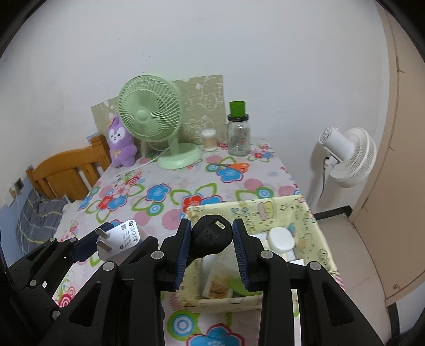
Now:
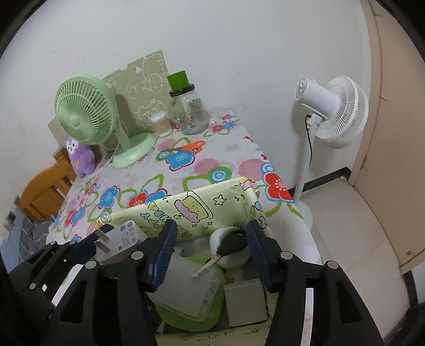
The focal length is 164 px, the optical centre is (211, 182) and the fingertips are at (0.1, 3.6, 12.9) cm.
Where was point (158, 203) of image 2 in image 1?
[247, 202]
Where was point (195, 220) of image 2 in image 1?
[264, 218]
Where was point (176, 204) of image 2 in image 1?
[259, 205]
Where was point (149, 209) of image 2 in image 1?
[240, 205]
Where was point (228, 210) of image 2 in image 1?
[285, 215]
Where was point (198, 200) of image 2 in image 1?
[273, 204]
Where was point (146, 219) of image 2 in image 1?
[234, 213]
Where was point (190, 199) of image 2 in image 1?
[268, 203]
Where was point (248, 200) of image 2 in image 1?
[303, 209]
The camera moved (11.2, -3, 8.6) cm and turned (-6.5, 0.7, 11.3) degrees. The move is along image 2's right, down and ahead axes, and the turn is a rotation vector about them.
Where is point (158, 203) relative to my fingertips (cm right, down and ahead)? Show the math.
In image 1: (247, 202)
Lens distortion: small
Without the rotation = (247, 202) rotated by (6.5, -0.7, -11.3) degrees = (246, 176)
Parallax in x = 246 − 158 = 88 px
Pixels from centre = 246 − 211 = 35 px
Depth = (focal length × move right − pixels from centre × move ahead) ÷ parallax = (164 × 11.2 − 35 × 8.6) ÷ 88 = (1836.8 − 301) ÷ 88 = 1535.8 ÷ 88 = 17.5 cm
Right of the camera ≈ -5.9 cm
Down from the camera ≈ 2.3 cm
From the fingertips = (right, down, depth) − fingertips = (-5.9, 2.3, 17.5) − (0.1, 3.6, 12.9) = (-6.0, -1.3, 4.6) cm
Between the fingers? no
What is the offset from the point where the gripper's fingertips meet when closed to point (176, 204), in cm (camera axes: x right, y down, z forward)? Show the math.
In image 1: (259, 205)
Lens distortion: small
Without the rotation = (259, 205) rotated by (6.5, -0.7, -11.3) degrees = (258, 177)
Parallax in x = 258 − 176 = 82 px
Pixels from centre = 258 − 211 = 47 px
Depth = (focal length × move right − pixels from centre × move ahead) ÷ parallax = (164 × 11.2 − 47 × 8.6) ÷ 82 = (1836.8 − 404.2) ÷ 82 = 1432.6 ÷ 82 = 17.5 cm
Right of the camera = (x − centre x) × depth ÷ focal length = (176 − 211) × 17.5 ÷ 164 = -3.7 cm
Down from the camera = (y − centre y) × depth ÷ focal length = (204 − 182) × 17.5 ÷ 164 = 2.3 cm
From the fingertips = (right, down, depth) − fingertips = (-3.7, 2.3, 17.5) − (0.1, 3.6, 12.9) = (-3.8, -1.3, 4.6) cm
Between the fingers? no
